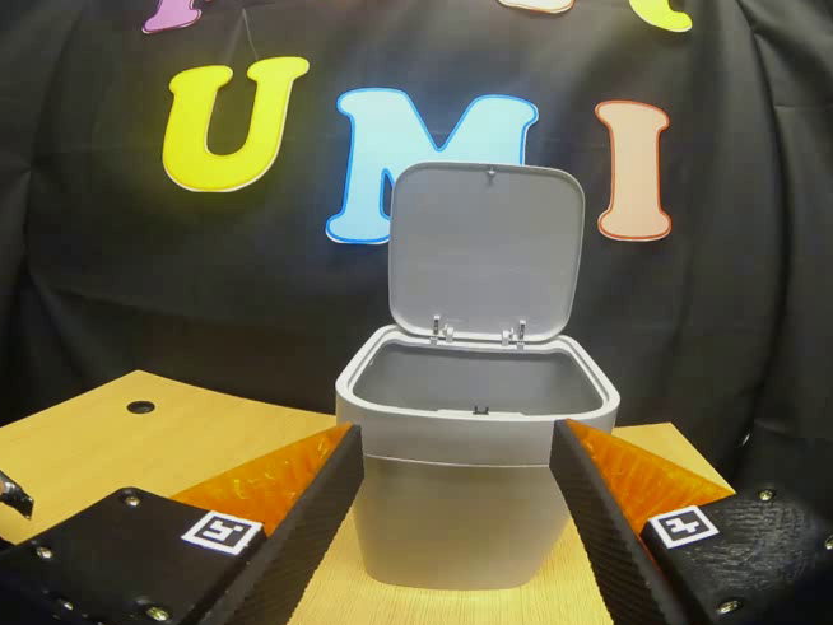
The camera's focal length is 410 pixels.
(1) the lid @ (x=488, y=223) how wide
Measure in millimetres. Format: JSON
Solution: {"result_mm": 206}
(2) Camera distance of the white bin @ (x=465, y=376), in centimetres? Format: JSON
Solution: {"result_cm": 44.2}
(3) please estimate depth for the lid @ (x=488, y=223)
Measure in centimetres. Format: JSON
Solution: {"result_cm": 42.5}
